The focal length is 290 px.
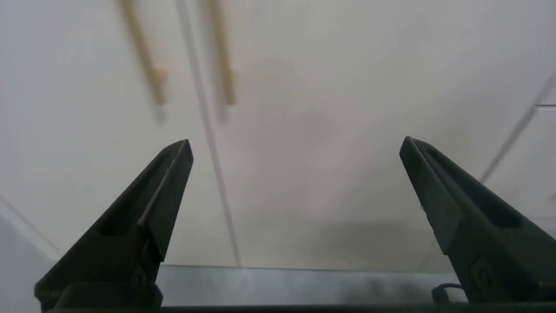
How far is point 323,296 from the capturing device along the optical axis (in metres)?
0.73

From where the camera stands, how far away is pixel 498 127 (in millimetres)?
341

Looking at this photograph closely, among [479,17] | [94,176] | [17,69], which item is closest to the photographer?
[479,17]

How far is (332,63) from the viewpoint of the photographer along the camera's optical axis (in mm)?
291

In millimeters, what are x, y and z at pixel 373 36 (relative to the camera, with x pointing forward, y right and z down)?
(269, 92, -118)

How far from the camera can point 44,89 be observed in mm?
330

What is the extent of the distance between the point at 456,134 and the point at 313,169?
0.620 ft

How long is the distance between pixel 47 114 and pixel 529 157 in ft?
2.10

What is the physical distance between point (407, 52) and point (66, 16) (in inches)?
13.30

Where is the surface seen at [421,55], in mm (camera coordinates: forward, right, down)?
(281, 145, -105)

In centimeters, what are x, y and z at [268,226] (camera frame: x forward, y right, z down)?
(53.0, -1.7, 12.6)

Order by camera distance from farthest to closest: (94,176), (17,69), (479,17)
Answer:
(94,176) > (17,69) > (479,17)

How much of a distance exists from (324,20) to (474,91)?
18.8 cm

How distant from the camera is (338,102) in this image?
324 millimetres

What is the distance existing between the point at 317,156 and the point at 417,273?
574mm

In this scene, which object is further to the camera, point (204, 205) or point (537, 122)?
point (204, 205)

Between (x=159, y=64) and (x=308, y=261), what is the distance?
1.671 feet

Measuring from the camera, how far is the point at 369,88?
12.19 inches

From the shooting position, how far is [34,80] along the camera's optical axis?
0.32 m

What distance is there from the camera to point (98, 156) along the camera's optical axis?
1.349ft

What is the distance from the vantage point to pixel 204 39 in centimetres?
27.8

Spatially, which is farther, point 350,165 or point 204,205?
point 204,205
